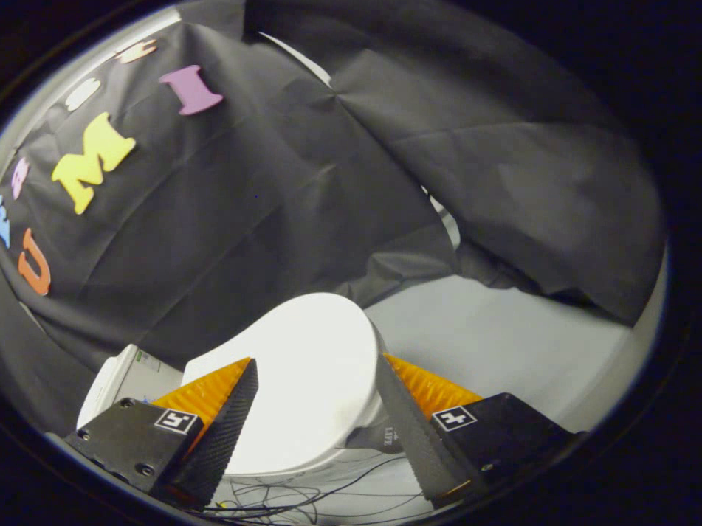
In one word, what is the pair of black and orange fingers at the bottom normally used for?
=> Gripping
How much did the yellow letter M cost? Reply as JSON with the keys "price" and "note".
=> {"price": null, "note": "The photo doesn't show what the yellow letter cost, so I can't tell."}
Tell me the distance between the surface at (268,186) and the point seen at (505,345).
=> Roughly 980mm
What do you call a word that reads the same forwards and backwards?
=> A word that reads the same in both directions is called a palindrome.
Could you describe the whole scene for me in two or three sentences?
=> A wide, round view shows two black and orange gripper fingers in front of a smooth white object with a rounded top. Behind it hangs wrinkled black fabric, with colourful letters fixed to it on the left. Some thin, tangled cables lie at the bottom.
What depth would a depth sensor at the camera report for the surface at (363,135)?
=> Roughly 736mm
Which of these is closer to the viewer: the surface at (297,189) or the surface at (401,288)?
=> The surface at (297,189)
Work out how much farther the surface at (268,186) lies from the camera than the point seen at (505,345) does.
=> Roughly 289mm
